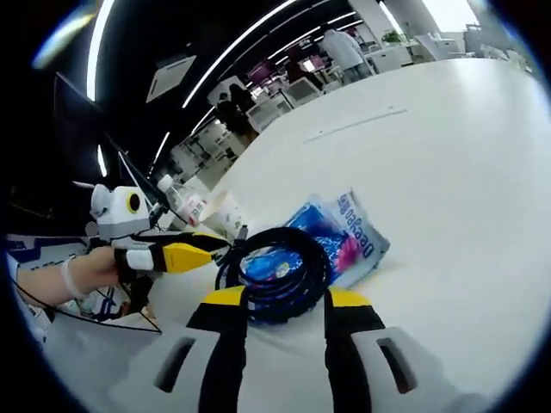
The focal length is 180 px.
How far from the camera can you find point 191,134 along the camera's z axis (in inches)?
192.92

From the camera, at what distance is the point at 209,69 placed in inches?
129.46

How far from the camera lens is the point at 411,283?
115 mm

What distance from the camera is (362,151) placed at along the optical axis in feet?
0.93

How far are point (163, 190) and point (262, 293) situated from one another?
27.3 cm

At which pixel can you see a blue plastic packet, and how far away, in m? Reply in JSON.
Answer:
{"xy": [343, 230], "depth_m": 0.164}

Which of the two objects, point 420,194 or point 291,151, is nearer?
point 420,194

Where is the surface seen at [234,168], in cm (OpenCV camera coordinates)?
(-21.9, -18.2, 77.1)

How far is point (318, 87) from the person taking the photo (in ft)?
7.02

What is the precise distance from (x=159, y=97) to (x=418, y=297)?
4667 millimetres

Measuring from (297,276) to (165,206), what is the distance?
27.43 inches

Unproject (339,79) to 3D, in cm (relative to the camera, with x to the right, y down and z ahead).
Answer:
(88.6, -208.0, 227.5)

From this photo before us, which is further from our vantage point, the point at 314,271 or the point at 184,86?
the point at 184,86

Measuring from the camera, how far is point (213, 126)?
480.3cm

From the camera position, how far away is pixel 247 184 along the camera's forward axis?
50.8 centimetres

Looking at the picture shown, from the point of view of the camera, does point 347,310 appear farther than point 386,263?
No

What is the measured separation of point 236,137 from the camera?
3992 millimetres

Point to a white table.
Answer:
(448, 146)

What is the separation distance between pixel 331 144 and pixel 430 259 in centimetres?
31.1
